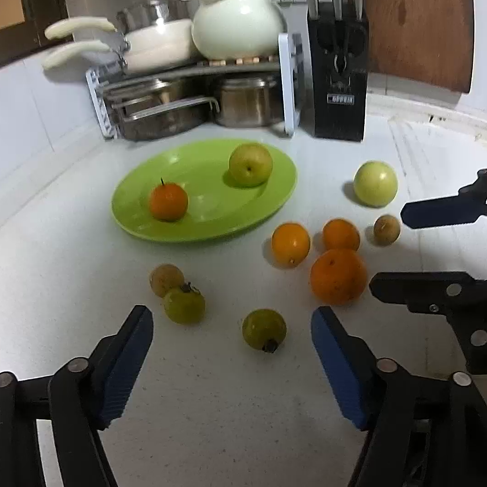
(1) To grab the black knife block at (x=337, y=72) from the side while staying clear of the green fruit at (x=263, y=327), approach from its right or left side, camera's view?
A) right
B) left
Solution: A
(2) Considering only the green fruit at (x=263, y=327) and the black knife block at (x=337, y=72), is the green fruit at (x=263, y=327) in the foreground or the background?
A) the background
B) the foreground
Solution: B
(3) If someone viewed this photo upside down, would the black knife block at (x=337, y=72) look higher than the green fruit at (x=263, y=327) to them?
A) yes
B) no
Solution: B
(4) Moving the center of a region of interest from the black knife block at (x=337, y=72) over to the green fruit at (x=263, y=327), is the horizontal move to the left or right?
A) right
B) left
Solution: B
(5) To make the green fruit at (x=263, y=327) as far from the camera as the black knife block at (x=337, y=72), which way would the green fruit at (x=263, y=327) need to move, away from the camera or toward the camera?
A) away from the camera
B) toward the camera
Solution: A
